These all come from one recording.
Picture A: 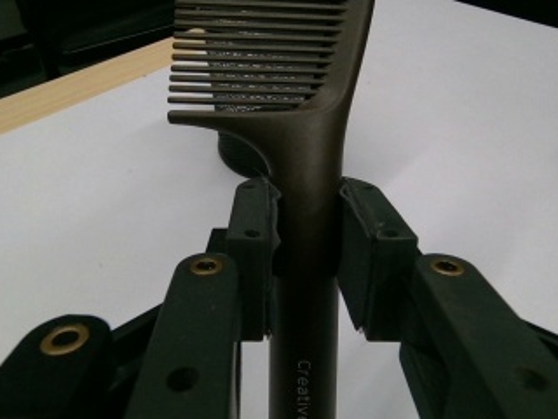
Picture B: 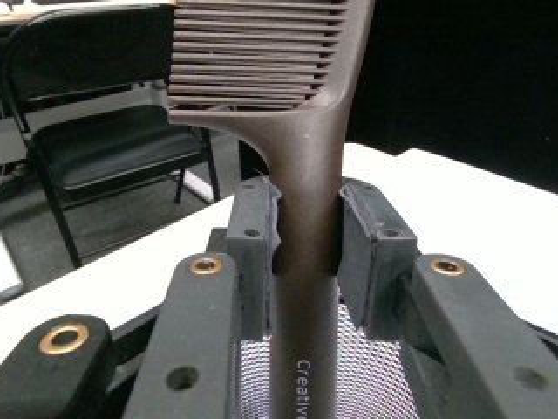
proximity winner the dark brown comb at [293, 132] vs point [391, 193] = the dark brown comb at [293, 132]
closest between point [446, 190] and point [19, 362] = point [19, 362]
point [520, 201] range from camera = 38.5 cm
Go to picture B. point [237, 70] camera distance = 9.7 cm
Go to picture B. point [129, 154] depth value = 95.2 cm
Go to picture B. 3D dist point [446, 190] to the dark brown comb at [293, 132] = 35.2 cm
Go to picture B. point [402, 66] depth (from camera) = 115.2 cm
